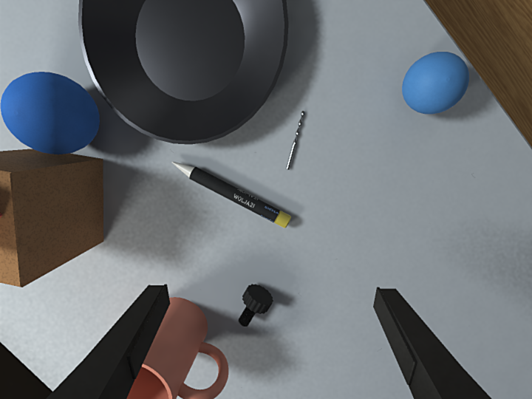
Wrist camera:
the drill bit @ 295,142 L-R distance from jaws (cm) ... right by 2.0
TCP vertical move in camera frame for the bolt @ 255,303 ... down
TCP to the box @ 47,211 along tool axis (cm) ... 12.2
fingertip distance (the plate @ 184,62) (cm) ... 22.3
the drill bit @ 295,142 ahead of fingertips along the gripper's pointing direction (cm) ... 17.3
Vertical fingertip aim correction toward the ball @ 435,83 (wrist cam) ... up
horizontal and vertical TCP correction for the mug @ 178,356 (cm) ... left by 8.1, down by 15.3
